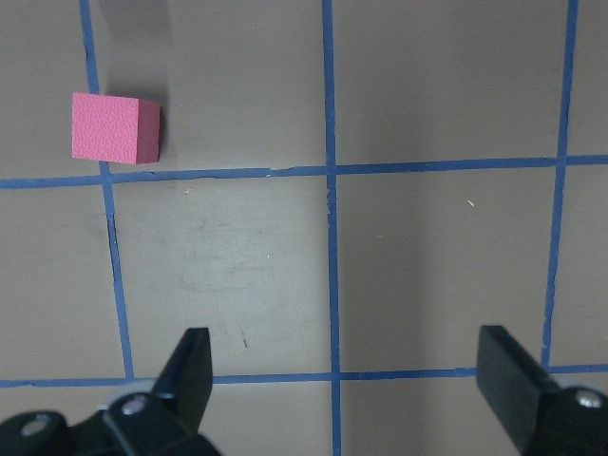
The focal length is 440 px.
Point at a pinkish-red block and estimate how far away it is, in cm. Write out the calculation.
Pixel: (114, 129)
Edge pixels: (72, 125), (160, 133)
Apparent size = √((160 − 72)² + (133 − 125)²) = 88 px
Actual size ≈ 8.0 cm
Distance = focal length × actual size ÷ apparent size = 440 × 8.0 ÷ 88 = 40.0 cm
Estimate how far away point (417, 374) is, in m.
0.514
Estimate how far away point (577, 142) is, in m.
0.460
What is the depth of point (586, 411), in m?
0.094
